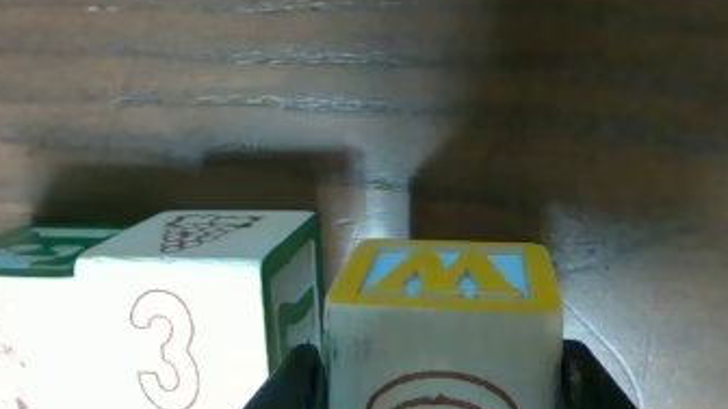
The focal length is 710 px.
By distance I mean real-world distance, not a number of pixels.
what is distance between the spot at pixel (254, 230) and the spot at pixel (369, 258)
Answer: 2.8 centimeters
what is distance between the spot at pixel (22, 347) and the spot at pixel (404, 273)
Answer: 6.6 centimeters
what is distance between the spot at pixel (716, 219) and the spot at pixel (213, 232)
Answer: 8.6 centimeters
